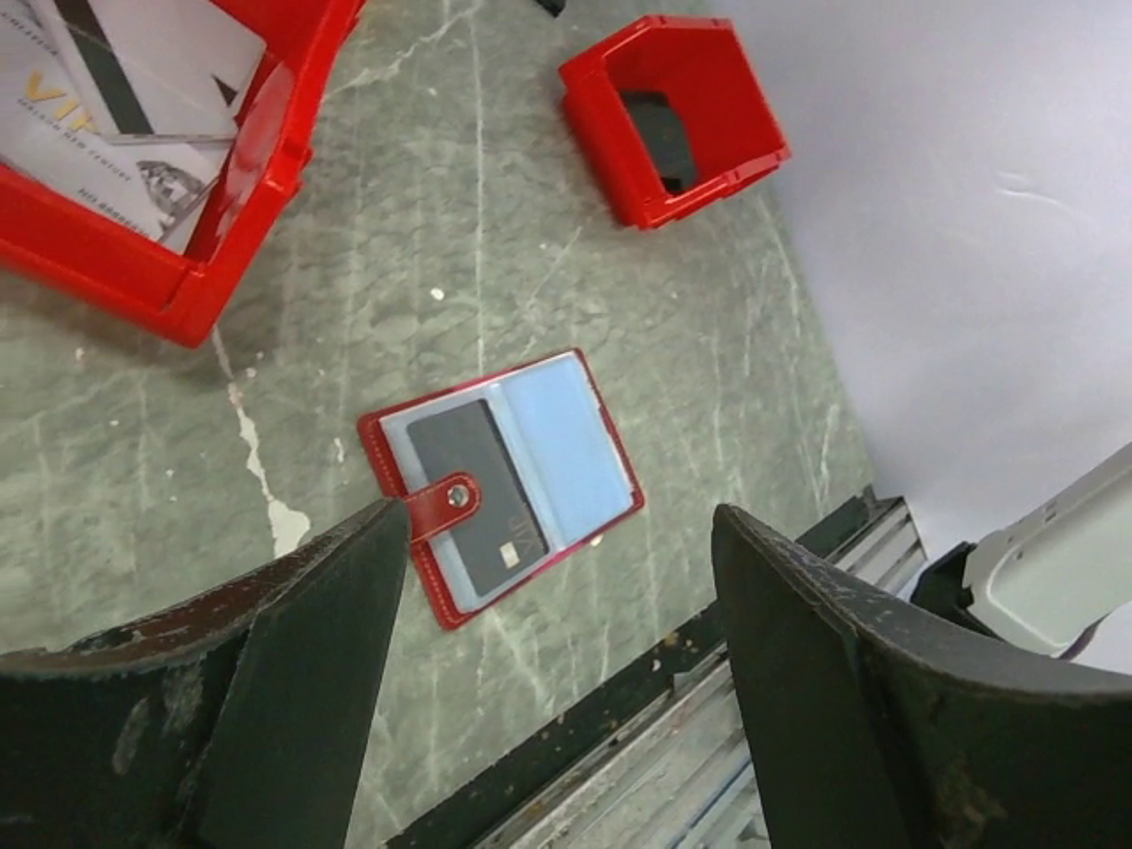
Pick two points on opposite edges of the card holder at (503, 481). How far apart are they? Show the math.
Real size ~ 10.0 cm
Edge pixels: (467, 384), (545, 568)
Apparent size = sqrt((545 - 467)**2 + (568 - 384)**2) = 200 px
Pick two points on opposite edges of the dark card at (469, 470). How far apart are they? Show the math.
Real size ~ 8.5 cm
Edge pixels: (444, 413), (515, 575)
Apparent size = sqrt((515 - 444)**2 + (575 - 413)**2) = 177 px
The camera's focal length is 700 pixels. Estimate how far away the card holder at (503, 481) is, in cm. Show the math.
Distance from the camera = focal length * real size / apparent size = 700 * 10.0 / 200 = 35.0 cm
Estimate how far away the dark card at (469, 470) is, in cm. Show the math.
Distance from the camera = focal length * real size / apparent size = 700 * 8.5 / 177 = 33.6 cm
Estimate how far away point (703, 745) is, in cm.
41.2
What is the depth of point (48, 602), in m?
0.216
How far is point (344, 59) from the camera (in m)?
0.359
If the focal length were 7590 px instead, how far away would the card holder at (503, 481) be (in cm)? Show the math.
Distance from the camera = focal length * real size / apparent size = 7590 * 10.0 / 200 = 379.5 cm
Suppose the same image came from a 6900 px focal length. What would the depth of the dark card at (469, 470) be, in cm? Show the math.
Distance from the camera = focal length * real size / apparent size = 6900 * 8.5 / 177 = 331.4 cm
